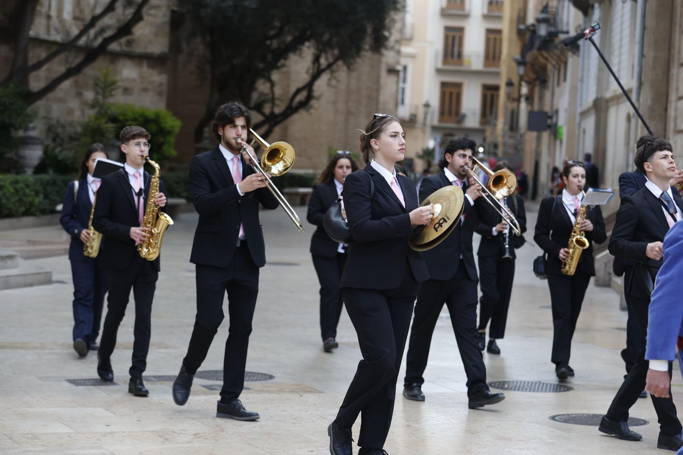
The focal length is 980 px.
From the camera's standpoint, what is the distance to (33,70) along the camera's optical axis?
886 inches

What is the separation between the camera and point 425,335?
24.5 feet

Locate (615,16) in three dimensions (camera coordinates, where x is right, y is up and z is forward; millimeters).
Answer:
(6624, 5109, 23797)

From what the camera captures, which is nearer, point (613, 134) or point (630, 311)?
point (630, 311)

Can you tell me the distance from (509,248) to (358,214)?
523cm

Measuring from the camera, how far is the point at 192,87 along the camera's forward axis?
117 feet

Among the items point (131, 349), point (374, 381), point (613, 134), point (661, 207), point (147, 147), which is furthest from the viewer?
point (613, 134)

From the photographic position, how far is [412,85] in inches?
3110

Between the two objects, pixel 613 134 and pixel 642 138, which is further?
pixel 613 134

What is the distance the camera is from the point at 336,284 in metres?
10.0

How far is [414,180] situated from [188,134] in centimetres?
1125

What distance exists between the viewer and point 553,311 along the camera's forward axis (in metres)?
8.67

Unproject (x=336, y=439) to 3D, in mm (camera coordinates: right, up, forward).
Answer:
(-25, -1147, 5324)

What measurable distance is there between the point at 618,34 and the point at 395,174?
19.0 metres

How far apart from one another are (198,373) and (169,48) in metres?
24.9

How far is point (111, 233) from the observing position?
7.39 meters

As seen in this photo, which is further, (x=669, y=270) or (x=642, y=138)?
(x=642, y=138)

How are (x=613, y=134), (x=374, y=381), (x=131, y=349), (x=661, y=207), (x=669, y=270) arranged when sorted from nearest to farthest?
1. (x=669, y=270)
2. (x=374, y=381)
3. (x=661, y=207)
4. (x=131, y=349)
5. (x=613, y=134)

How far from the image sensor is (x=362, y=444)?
17.4 ft

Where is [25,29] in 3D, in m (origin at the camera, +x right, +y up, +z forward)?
(-7.16, 4.48, 22.27)

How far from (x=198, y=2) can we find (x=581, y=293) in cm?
2105

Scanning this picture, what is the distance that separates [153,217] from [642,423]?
12.8 feet

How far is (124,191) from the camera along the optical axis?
759cm
